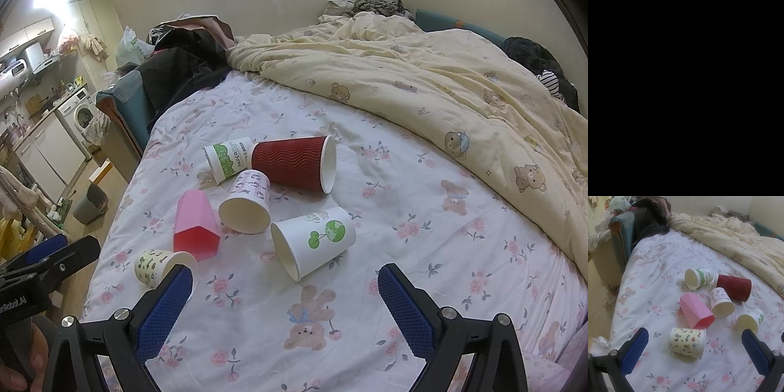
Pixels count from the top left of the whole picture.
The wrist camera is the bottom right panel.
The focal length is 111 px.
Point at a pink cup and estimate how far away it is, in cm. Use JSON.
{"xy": [696, 310], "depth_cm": 25.4}
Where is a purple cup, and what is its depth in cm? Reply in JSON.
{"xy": [722, 302], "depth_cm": 28.1}
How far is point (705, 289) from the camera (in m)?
0.389
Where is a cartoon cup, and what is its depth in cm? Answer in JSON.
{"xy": [687, 342], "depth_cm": 20.3}
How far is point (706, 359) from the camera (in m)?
0.236
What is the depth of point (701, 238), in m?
0.634
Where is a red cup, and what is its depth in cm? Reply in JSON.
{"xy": [733, 289], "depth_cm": 34.4}
